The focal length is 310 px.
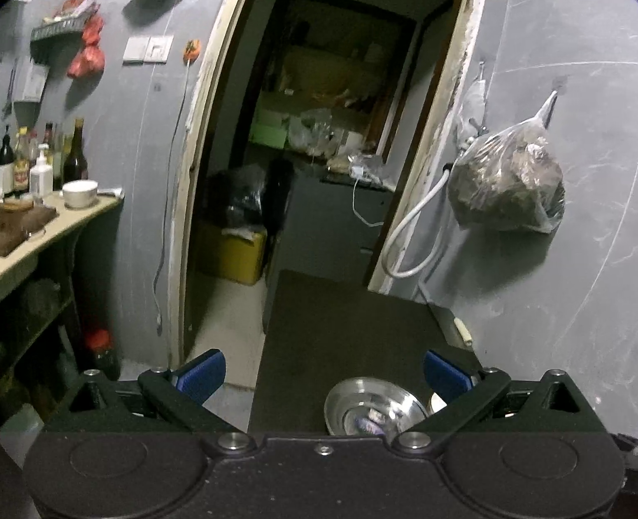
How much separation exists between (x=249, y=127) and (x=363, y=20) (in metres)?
1.13

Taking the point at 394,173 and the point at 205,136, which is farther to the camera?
the point at 394,173

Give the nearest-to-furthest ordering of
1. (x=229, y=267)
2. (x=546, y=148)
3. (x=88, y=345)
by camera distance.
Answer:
(x=546, y=148) → (x=88, y=345) → (x=229, y=267)

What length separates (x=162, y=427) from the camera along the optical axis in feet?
0.19

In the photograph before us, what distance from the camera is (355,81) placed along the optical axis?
1.85 meters

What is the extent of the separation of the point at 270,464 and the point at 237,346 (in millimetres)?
1538

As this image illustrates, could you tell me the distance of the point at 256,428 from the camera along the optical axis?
34.5 cm

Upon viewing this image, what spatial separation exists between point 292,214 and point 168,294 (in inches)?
24.53

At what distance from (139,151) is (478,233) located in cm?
105.0

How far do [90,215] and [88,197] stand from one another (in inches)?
2.51

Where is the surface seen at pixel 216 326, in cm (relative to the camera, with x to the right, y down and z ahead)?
(-55.2, 35.6, 156.3)

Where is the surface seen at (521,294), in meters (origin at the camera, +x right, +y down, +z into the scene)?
(0.427, 0.069, 0.545)

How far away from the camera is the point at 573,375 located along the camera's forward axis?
0.35 m

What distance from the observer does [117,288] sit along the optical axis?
101.7cm

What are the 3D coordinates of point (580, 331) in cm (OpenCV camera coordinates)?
(43.9, 11.3, 36.6)

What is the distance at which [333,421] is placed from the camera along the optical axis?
1.177 feet

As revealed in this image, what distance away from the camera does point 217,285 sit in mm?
1899

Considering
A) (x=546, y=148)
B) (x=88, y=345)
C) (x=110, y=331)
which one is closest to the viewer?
(x=546, y=148)

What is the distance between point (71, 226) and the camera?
0.63 meters

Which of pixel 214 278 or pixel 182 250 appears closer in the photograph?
pixel 182 250

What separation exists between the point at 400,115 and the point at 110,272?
5.898ft

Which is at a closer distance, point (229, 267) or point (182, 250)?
point (182, 250)

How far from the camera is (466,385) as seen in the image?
0.10 metres
